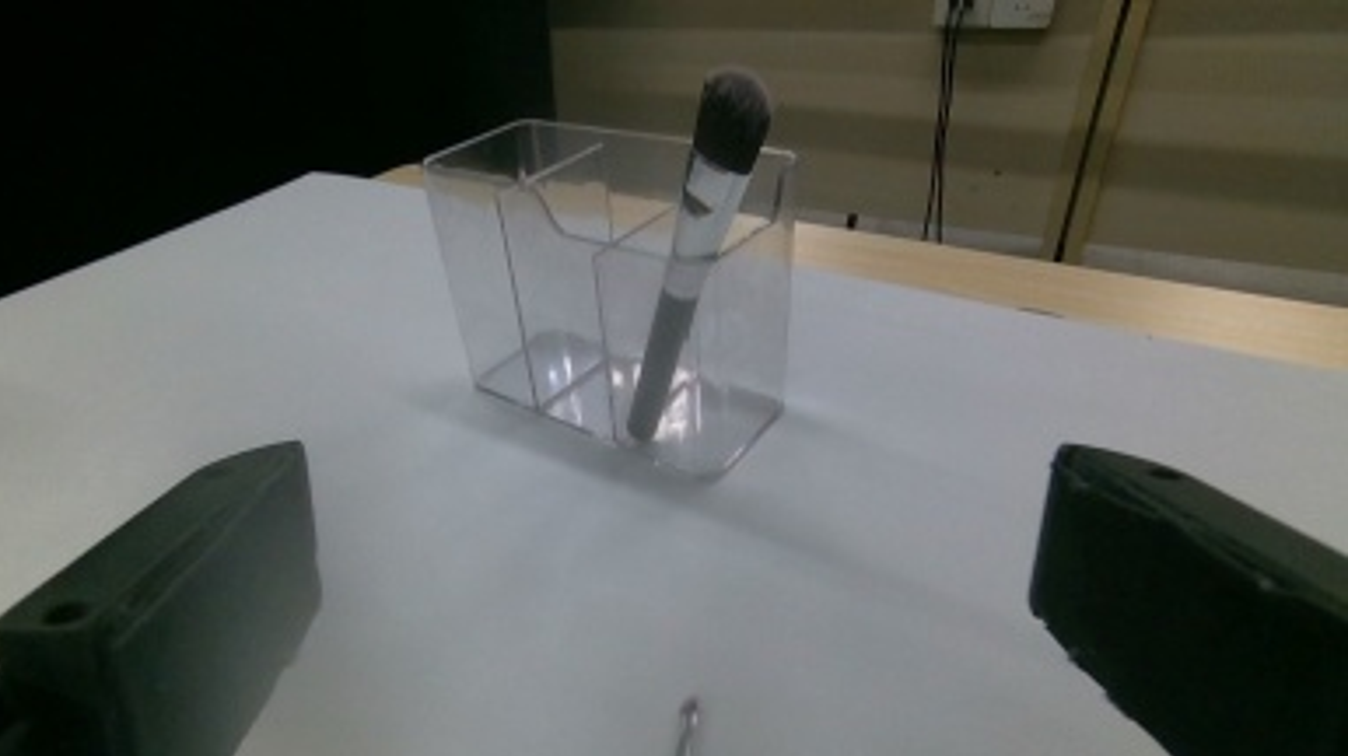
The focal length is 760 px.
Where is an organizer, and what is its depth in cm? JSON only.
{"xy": [509, 218], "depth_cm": 26.1}
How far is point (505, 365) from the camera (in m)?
0.311
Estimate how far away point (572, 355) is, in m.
0.279
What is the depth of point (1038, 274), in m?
0.413
